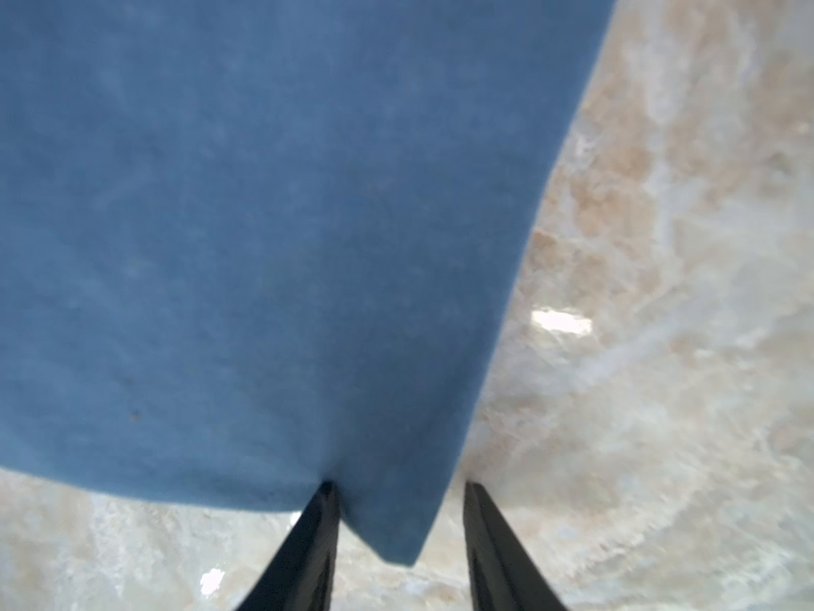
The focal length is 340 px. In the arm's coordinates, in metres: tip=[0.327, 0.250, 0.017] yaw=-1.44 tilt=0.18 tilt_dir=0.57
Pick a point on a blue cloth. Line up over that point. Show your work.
Blue cloth: pixel (239, 187)
Where the gripper would land: (414, 486)
Error right in the image ≈ -0.035 m
Error up in the image ≈ 0.076 m
Image right, in the arm's axes = (cos(yaw), sin(yaw)) = (cos(-1.44), sin(-1.44)) = (0.130, -0.991)
Image up, in the arm's axes = (-sin(yaw), cos(yaw)) = (0.991, 0.130)
Move = error right * image right + error up * image up = -0.035 * (0.130, -0.991) + 0.076 * (0.991, 0.130) = (0.071, 0.045) m
Target = tip + move = (0.327, 0.250) + (0.071, 0.045) = (0.398, 0.295) m
Distance to move = sqrt(0.071^2 + 0.045^2) = 0.084 m
Lined up before the move (within 0.02 m)? 0.084 >= 0.02, so no
